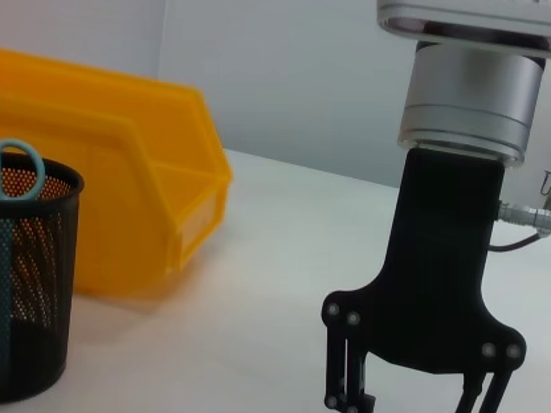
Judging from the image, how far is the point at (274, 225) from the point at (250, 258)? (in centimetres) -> 8.7 centimetres
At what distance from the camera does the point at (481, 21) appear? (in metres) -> 0.262 metres
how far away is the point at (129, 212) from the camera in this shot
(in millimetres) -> 483 millimetres
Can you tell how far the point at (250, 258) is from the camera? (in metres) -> 0.619 metres
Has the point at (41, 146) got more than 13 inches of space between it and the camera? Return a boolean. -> True
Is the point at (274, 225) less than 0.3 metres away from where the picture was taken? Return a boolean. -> False
